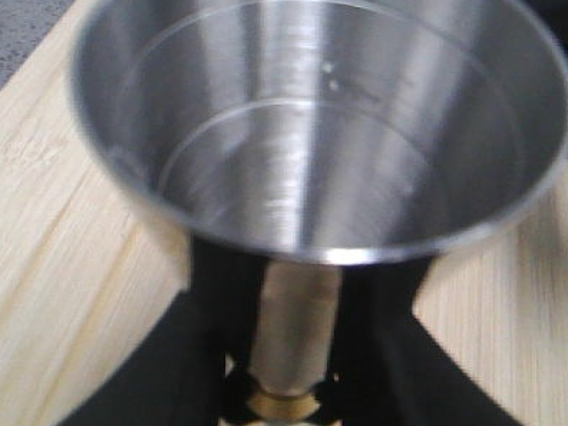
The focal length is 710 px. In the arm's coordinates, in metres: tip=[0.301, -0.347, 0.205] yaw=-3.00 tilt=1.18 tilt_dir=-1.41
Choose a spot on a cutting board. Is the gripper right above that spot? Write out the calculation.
Cutting board: pixel (16, 281)
Spot straight below the gripper: (286, 313)
Offset right in the image ~ -0.076 m
Offset up in the image ~ 0.052 m
Image right, in the arm's axes = (cos(yaw), sin(yaw)) = (cos(-3.00), sin(-3.00)) = (-0.990, -0.141)
Image up, in the arm's axes = (-sin(yaw), cos(yaw)) = (0.141, -0.990)
Move = offset right * image right + offset up * image up = -0.076 * (-0.990, -0.141) + 0.052 * (0.141, -0.990) = (0.083, -0.041) m
Goal = tip + move = (0.301, -0.347) + (0.083, -0.041) = (0.384, -0.388) m
Distance to move = sqrt(0.083**2 + (-0.041)**2) = 0.093 m
Lined up (within 0.02 m)? 0.093 >= 0.02, so no
